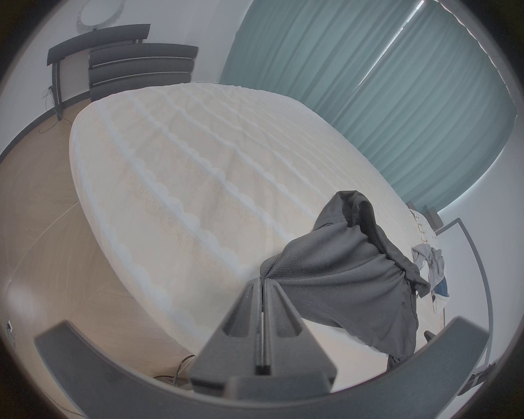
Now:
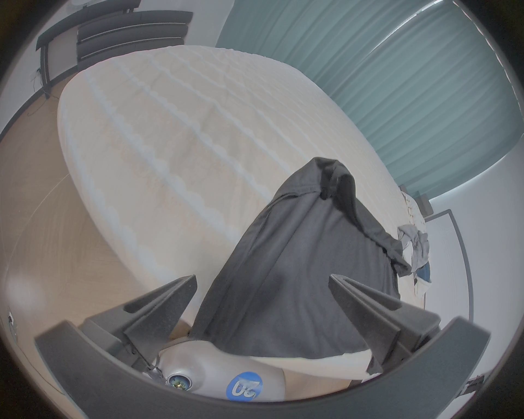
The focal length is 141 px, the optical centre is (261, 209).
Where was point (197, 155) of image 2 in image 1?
[226, 207]
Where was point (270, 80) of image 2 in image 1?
[278, 117]
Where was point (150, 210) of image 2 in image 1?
[184, 270]
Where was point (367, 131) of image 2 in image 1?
[369, 153]
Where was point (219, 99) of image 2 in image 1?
[238, 142]
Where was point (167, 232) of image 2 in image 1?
[205, 293]
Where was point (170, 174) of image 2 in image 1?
[201, 230]
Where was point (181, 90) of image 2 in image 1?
[200, 133]
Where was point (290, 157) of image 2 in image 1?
[310, 199]
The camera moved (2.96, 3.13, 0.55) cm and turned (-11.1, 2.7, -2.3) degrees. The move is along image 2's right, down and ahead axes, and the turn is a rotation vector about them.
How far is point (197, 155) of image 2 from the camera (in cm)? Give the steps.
Match in image 1: (226, 207)
Lens distortion: too large to triangulate
Depth by eye ≈ 16.5 cm
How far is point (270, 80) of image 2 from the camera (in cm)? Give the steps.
Match in image 1: (278, 117)
Lens distortion: too large to triangulate
Depth by eye ≈ 39.6 cm
